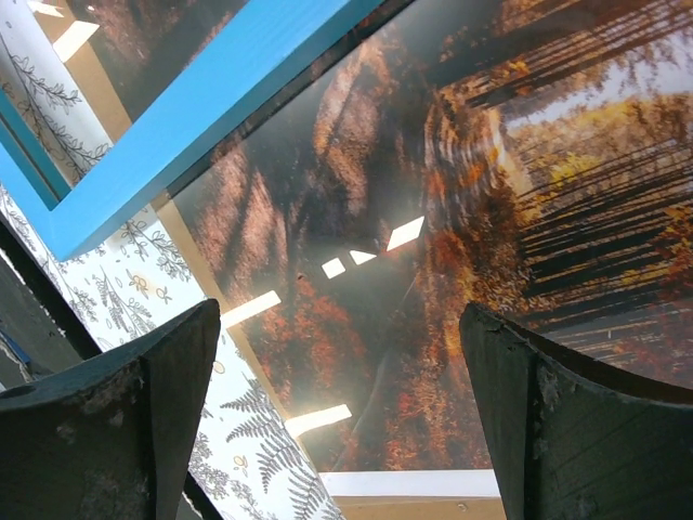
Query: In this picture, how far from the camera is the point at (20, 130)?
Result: Roughly 207 millimeters
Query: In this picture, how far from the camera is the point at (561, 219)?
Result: Roughly 138 millimeters
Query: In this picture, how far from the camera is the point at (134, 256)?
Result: Roughly 227 millimeters
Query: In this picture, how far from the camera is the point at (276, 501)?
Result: Roughly 270 millimeters
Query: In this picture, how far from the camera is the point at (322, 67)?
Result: Roughly 147 millimeters
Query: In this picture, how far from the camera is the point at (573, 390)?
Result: Roughly 78 millimeters
